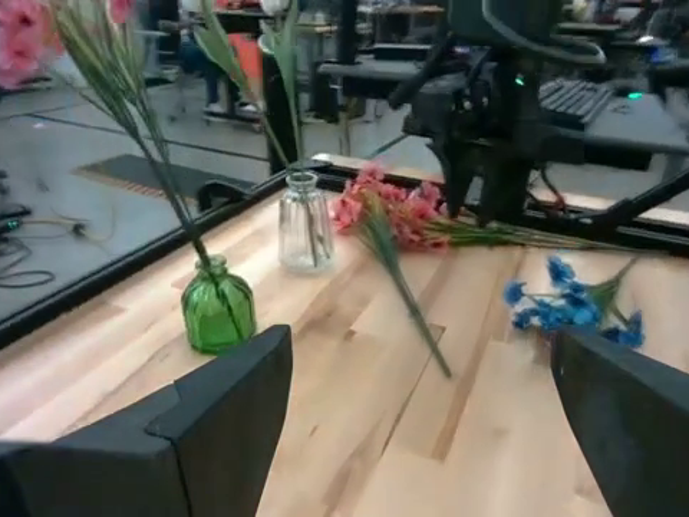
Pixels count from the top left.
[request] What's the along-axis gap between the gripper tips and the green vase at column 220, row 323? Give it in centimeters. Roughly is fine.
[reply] 27
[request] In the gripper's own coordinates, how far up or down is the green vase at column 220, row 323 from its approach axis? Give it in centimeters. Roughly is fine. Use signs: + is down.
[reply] 14
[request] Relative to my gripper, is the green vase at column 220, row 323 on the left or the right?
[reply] left
